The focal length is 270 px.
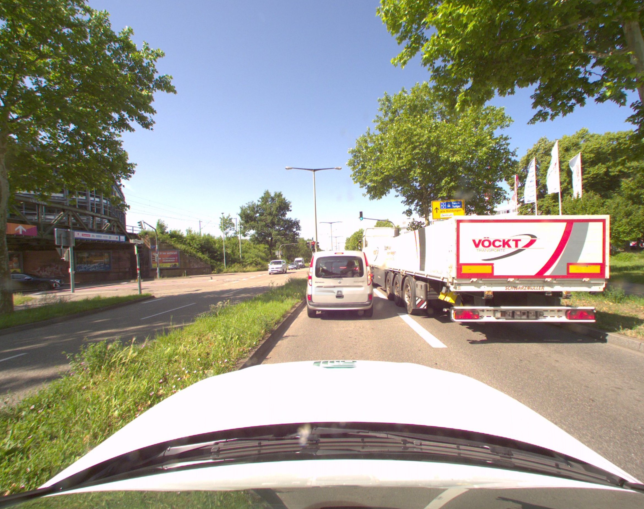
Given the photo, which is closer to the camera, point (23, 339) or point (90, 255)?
point (23, 339)

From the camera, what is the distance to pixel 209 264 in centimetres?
4490

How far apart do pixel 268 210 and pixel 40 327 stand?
64942mm

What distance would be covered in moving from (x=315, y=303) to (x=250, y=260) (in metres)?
47.2

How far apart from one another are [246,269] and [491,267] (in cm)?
4761

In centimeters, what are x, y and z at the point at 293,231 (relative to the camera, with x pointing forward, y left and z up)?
(7720, 809, 663)

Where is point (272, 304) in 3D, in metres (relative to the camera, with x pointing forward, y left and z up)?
(7.48, 1.35, -1.37)

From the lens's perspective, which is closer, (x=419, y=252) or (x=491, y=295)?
(x=419, y=252)

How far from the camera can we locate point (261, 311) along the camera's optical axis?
21.6ft

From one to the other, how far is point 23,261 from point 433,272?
48.1 m

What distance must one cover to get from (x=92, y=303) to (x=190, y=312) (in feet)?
19.4

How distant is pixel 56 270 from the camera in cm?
3551

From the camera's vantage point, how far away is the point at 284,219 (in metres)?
75.1

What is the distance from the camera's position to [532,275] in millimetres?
4268

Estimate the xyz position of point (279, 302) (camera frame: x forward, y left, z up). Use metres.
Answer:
(7.84, 1.23, -1.38)

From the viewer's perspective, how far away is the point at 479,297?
24.1ft

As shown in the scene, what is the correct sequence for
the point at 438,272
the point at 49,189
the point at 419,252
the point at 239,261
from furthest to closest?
the point at 239,261, the point at 49,189, the point at 419,252, the point at 438,272

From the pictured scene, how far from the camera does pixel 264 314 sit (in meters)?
6.05

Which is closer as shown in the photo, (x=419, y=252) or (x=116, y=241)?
(x=419, y=252)

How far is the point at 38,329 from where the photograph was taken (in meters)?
8.27

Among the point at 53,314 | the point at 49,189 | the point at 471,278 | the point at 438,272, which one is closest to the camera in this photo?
the point at 471,278

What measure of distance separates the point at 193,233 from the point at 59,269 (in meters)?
17.5

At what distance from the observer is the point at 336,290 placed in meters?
6.92
